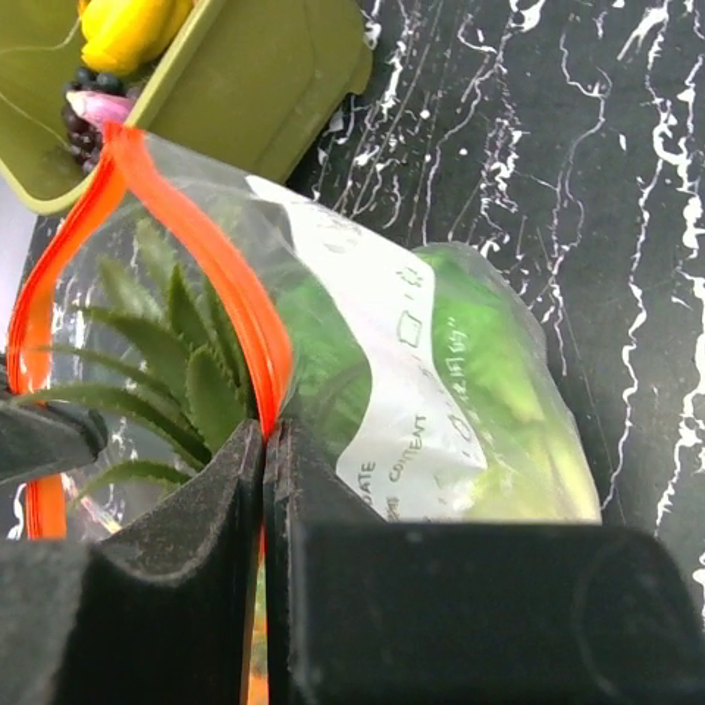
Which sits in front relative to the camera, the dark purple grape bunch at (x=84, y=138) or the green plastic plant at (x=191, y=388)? The green plastic plant
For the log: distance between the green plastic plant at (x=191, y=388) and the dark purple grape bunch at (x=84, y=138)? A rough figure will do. Roughly 460 millimetres
